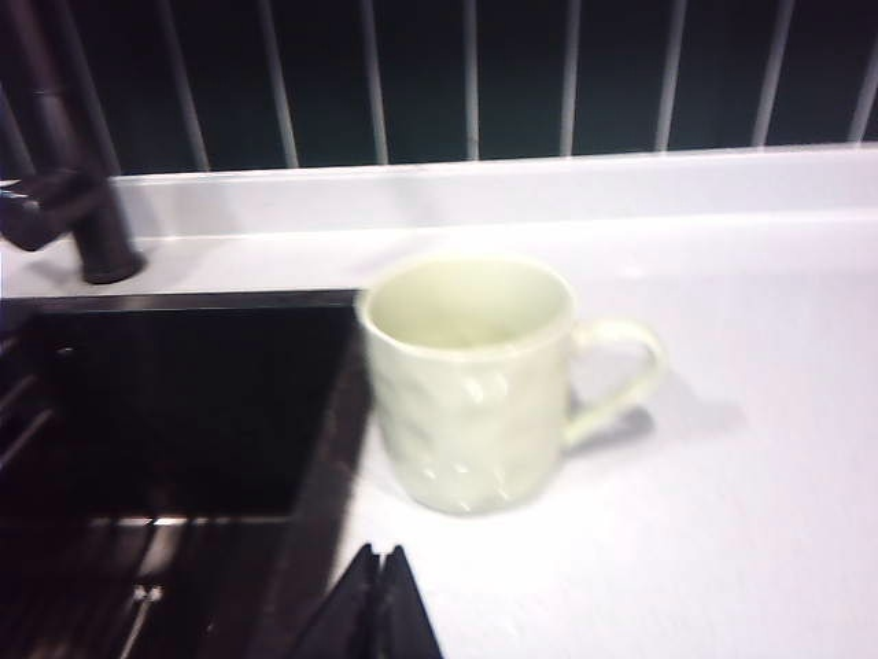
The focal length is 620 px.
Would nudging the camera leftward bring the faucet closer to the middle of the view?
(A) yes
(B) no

A

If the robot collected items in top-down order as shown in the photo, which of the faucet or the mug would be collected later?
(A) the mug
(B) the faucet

A

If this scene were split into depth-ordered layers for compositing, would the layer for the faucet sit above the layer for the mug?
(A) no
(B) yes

A

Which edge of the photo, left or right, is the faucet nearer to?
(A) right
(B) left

B

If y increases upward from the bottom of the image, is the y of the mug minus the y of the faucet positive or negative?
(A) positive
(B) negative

B

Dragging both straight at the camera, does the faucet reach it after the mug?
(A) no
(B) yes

B

